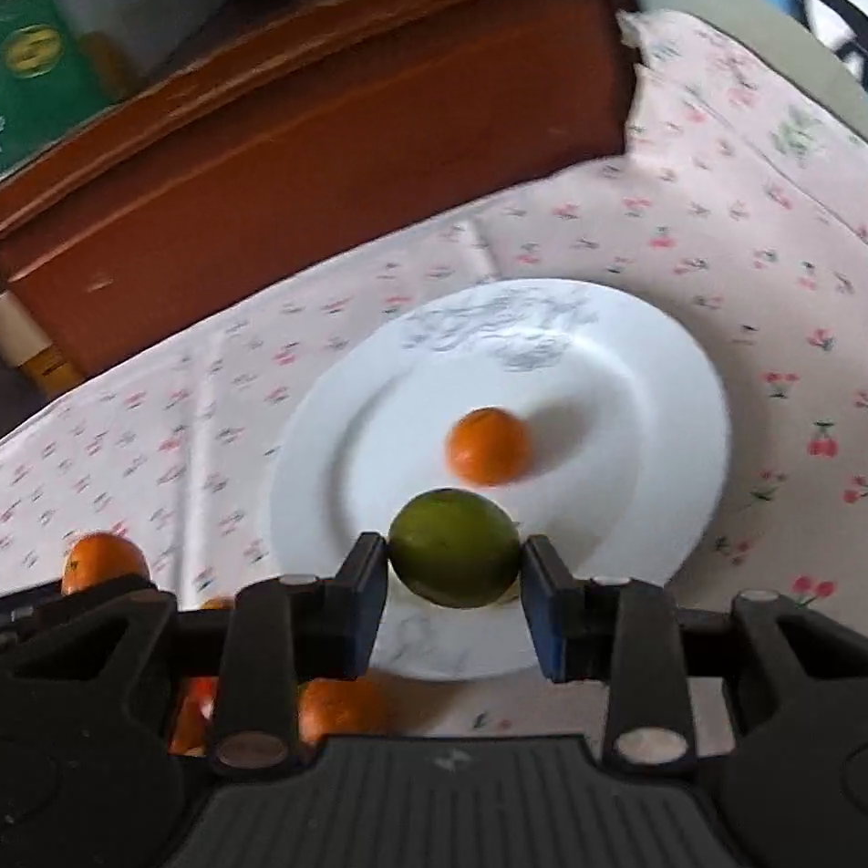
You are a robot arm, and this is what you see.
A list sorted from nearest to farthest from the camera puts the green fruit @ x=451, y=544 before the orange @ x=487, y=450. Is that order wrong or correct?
correct
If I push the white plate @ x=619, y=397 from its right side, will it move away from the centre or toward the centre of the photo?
toward the centre
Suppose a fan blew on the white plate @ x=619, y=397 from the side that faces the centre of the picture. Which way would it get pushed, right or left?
right
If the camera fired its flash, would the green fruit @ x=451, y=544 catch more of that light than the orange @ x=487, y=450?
yes
